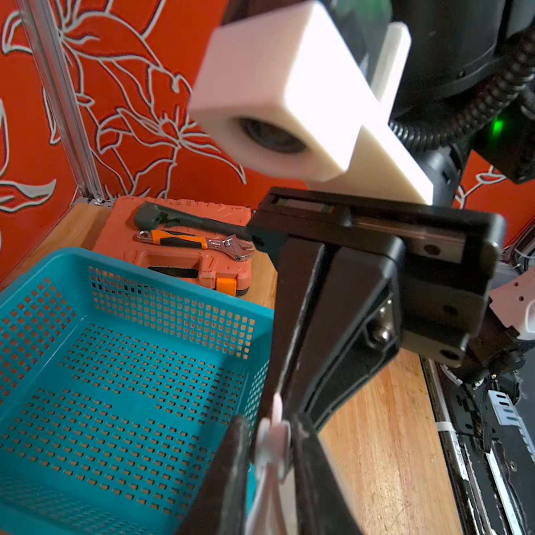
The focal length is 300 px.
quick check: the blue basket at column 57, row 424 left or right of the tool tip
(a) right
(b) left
(b) left
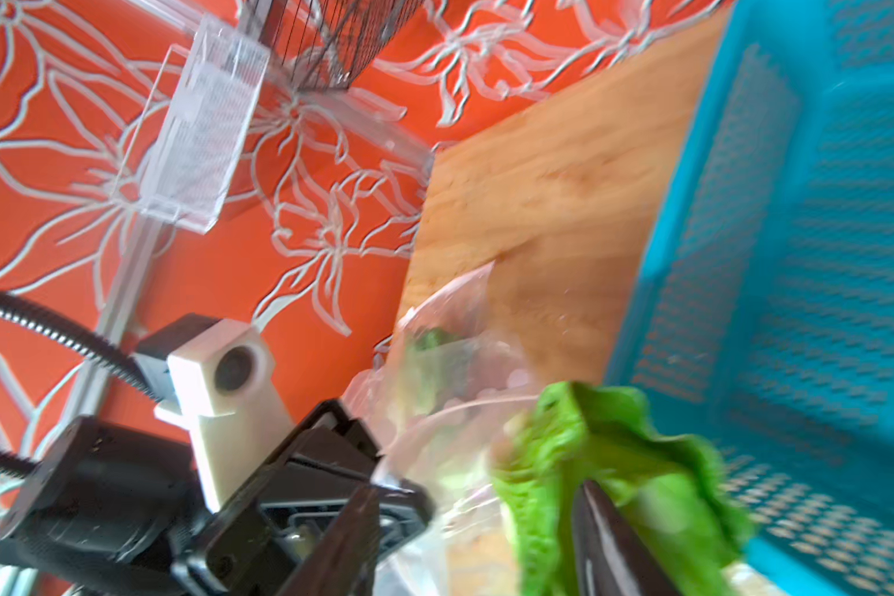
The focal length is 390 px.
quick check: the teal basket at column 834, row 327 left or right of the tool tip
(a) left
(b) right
(b) right
